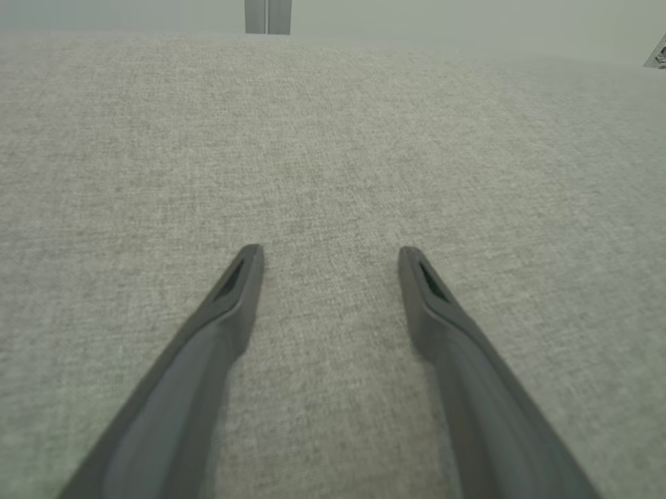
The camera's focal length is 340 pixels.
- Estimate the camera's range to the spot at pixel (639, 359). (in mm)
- Approx. 97 mm
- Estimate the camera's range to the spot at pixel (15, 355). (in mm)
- Approx. 73 mm
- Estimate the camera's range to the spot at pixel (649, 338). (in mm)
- Approx. 102 mm
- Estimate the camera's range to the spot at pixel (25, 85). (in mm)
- Approx. 144 mm
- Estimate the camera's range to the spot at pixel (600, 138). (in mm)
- Approx. 184 mm
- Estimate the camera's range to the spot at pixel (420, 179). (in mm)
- Approx. 134 mm
